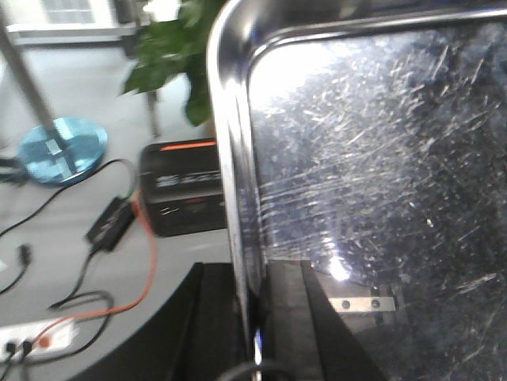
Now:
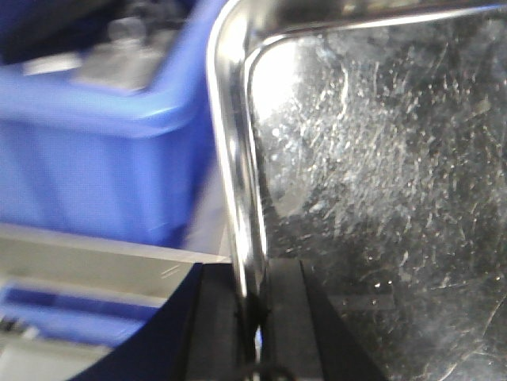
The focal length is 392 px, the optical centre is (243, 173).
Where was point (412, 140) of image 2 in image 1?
[412, 141]
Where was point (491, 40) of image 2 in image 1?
[491, 42]
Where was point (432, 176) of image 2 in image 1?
[432, 177]
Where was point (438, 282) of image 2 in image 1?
[438, 283]
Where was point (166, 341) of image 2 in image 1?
on the gripper
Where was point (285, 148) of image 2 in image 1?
[286, 148]
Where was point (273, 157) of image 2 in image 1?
[274, 158]
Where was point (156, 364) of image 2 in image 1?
on the gripper
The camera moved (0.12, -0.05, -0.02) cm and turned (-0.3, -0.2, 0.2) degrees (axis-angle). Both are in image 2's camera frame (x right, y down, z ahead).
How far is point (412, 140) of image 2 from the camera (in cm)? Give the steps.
In image 1: (412, 141)
Lens distortion: small
Corrected for the turn = (412, 141) rotated by (0.3, 0.2, -0.2) degrees = (414, 138)
Parallax in x = 414 - 412 = 2 px, too small to triangulate
Depth ≈ 14.4 cm
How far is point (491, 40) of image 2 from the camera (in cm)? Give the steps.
In image 1: (491, 42)
Lens distortion: small
Corrected for the turn = (491, 42) rotated by (0.3, 0.2, -0.2) degrees = (493, 39)
Parallax in x = 493 - 491 = 2 px, too small to triangulate
Depth ≈ 15.6 cm
